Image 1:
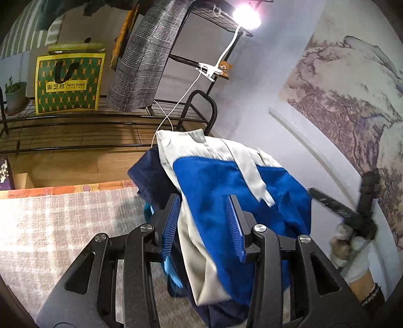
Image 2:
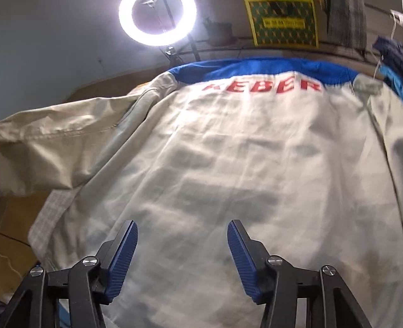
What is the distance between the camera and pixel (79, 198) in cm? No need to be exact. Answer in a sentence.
Seen from the camera, pixel (79, 198) lies at a depth of 33 cm.

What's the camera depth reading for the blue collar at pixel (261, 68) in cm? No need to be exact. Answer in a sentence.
Relative to the camera, the blue collar at pixel (261, 68) sits at a depth of 46 cm.

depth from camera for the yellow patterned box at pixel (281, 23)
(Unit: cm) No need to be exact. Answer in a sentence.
The range from the camera to the yellow patterned box at pixel (281, 23) is 71 cm.

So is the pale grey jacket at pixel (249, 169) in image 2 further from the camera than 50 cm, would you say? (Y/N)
N

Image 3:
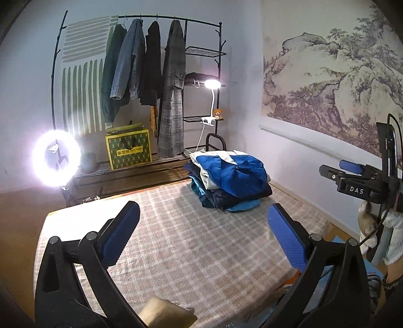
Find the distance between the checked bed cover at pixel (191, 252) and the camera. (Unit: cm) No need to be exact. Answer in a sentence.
In this image, the depth of the checked bed cover at pixel (191, 252) is roughly 44 cm.

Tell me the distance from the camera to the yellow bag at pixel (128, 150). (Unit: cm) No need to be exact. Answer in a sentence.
The range from the camera to the yellow bag at pixel (128, 150) is 110 cm.

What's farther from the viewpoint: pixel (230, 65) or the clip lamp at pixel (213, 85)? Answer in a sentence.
Between pixel (230, 65) and the clip lamp at pixel (213, 85), the one lying at greater depth is pixel (230, 65).

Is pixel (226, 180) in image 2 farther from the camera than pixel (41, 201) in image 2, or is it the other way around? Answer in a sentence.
Depth comparison of pixel (226, 180) in image 2 and pixel (41, 201) in image 2: the farther is pixel (41, 201) in image 2.

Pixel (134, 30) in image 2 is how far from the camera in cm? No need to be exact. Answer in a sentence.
Seen from the camera, pixel (134, 30) in image 2 lies at a depth of 56 cm.

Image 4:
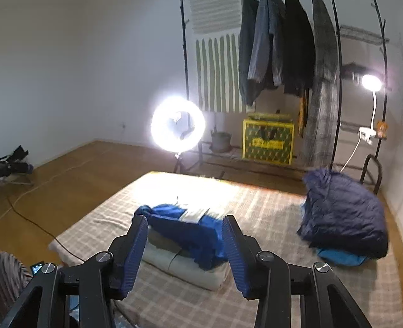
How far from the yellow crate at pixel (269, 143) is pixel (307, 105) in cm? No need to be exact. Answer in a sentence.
The distance separating pixel (307, 105) and the yellow crate at pixel (269, 143) is roughly 36 cm.

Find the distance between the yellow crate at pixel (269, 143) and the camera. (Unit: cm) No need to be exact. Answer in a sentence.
The camera is separated from the yellow crate at pixel (269, 143) by 121 cm.

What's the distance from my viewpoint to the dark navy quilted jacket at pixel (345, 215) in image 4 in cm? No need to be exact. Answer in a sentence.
The camera is separated from the dark navy quilted jacket at pixel (345, 215) in image 4 by 42 cm.

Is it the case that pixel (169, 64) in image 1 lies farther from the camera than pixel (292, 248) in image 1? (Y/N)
Y

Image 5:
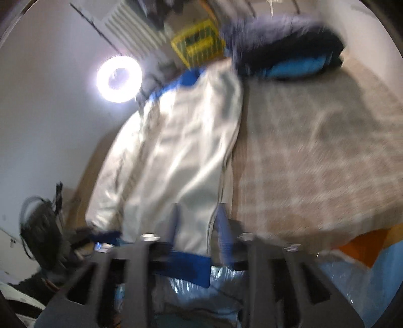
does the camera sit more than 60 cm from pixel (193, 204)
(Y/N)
N

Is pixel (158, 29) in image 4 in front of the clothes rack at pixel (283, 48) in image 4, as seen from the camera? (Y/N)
N

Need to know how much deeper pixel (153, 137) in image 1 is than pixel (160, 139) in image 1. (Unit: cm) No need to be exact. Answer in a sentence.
The additional distance from the camera to pixel (153, 137) in image 1, beyond pixel (160, 139) in image 1, is 81 cm.

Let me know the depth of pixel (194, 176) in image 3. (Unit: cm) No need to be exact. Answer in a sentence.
The depth of pixel (194, 176) in image 3 is 70 cm.

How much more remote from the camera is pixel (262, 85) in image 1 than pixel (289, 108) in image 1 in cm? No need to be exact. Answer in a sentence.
The difference in camera distance, pixel (262, 85) in image 1 minus pixel (289, 108) in image 1, is 16 cm.

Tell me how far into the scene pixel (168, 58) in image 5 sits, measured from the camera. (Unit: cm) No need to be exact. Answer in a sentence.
From the look of it, pixel (168, 58) in image 5 is 111 cm from the camera.

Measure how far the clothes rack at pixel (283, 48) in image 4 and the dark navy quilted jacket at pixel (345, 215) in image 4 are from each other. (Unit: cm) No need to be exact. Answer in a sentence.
From the clothes rack at pixel (283, 48) in image 4 to the dark navy quilted jacket at pixel (345, 215) in image 4 it is 84 cm.

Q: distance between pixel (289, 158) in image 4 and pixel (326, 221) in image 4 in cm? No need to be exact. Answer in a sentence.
The estimated distance from pixel (326, 221) in image 4 to pixel (289, 158) in image 4 is 81 cm.

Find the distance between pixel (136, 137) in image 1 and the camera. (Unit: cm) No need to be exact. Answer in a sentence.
Relative to the camera, pixel (136, 137) in image 1 sits at a depth of 97 cm.

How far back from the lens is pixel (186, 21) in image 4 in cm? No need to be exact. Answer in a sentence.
Measured from the camera, pixel (186, 21) in image 4 is 127 cm away.

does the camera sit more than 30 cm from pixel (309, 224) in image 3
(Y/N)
Y

